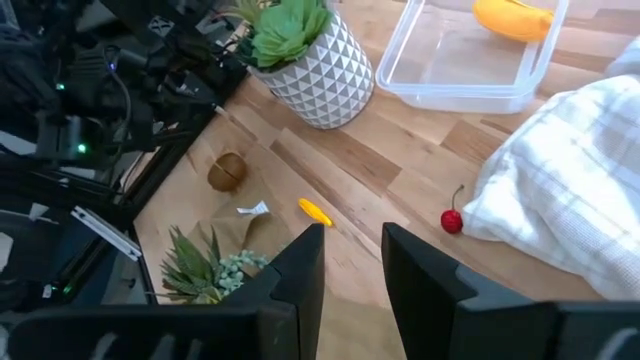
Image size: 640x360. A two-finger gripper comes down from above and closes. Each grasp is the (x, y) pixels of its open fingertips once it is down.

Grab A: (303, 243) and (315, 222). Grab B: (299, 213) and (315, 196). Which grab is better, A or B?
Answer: B

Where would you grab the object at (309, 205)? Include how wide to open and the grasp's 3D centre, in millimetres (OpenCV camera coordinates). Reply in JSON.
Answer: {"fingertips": [[307, 223], [322, 200]], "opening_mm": 35, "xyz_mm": [-15, 41, 422]}

